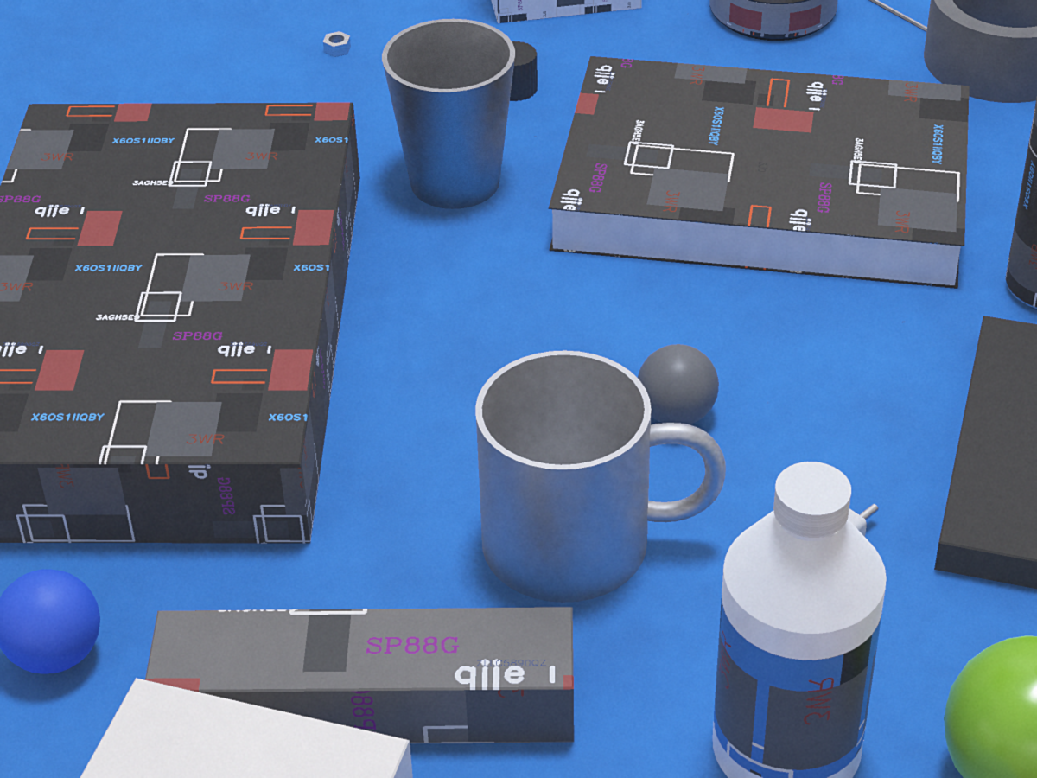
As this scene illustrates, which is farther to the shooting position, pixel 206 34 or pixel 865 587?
pixel 206 34

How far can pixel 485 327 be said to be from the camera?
1.151m

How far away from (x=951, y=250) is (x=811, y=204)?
0.272 ft

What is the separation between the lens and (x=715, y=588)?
1.002 metres

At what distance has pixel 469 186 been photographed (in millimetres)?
1221

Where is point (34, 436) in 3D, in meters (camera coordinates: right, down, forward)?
(-0.237, 0.023, 1.010)

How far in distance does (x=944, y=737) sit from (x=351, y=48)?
65.3 centimetres

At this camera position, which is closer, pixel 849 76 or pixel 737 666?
pixel 737 666

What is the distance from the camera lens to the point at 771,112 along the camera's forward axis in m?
1.246

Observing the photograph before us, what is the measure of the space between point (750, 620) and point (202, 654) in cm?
25.3

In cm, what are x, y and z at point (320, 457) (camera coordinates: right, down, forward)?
(-10.2, 3.5, 106.7)

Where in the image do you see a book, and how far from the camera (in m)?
(766, 171), 1.201 m

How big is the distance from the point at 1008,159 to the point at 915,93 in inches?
2.74

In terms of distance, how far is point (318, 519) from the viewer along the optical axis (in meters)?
1.043

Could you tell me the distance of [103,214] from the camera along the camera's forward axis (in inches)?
44.99

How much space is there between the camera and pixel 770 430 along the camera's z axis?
108.4 cm

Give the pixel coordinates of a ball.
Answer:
[47,621]

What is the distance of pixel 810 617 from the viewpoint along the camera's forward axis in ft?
2.723

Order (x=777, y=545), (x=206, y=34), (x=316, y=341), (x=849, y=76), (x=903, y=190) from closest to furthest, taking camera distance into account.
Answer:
1. (x=777, y=545)
2. (x=316, y=341)
3. (x=903, y=190)
4. (x=849, y=76)
5. (x=206, y=34)
